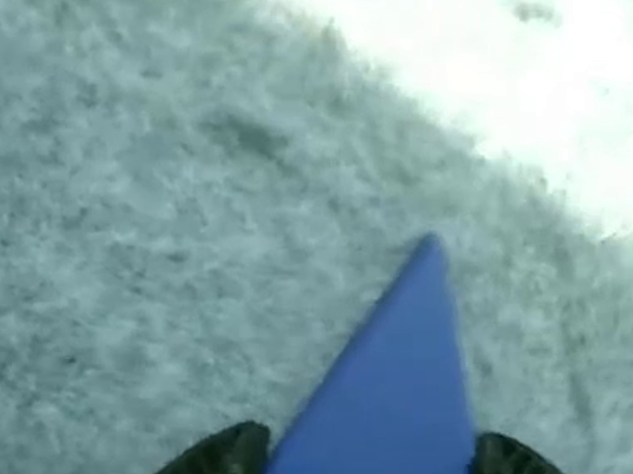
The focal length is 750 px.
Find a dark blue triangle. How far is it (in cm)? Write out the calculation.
Location: (368, 471)
Endpoints: (278, 444), (473, 428)
Span in pixels = √((473 − 278)² + (444 − 428)²) = 196 px
True span ≈ 2.9 cm
Depth = focal length × true span ÷ span in pixels = 750 × 2.9 ÷ 196 = 11.1 cm
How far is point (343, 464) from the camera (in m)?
0.111
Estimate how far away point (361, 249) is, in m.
0.111
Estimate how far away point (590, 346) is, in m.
0.115
